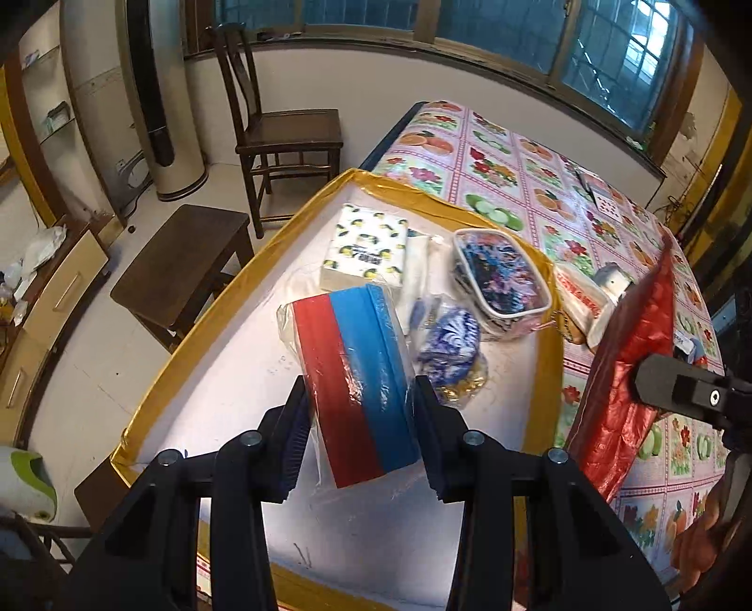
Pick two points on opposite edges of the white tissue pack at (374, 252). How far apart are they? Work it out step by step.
Real size ≈ 5.2 cm
Edges: (329, 245), (405, 257)
Size in pixels = √((405 - 329)² + (257 - 245)²) = 77 px
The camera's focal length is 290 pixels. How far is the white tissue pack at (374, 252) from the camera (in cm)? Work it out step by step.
Depth = focal length × real size / size in pixels = 290 × 5.2 / 77 = 19.6 cm
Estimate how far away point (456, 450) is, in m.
0.074
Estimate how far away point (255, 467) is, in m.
0.068
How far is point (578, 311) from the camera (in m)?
0.246
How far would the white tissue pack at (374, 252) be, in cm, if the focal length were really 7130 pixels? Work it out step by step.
Depth = focal length × real size / size in pixels = 7130 × 5.2 / 77 = 481.5 cm
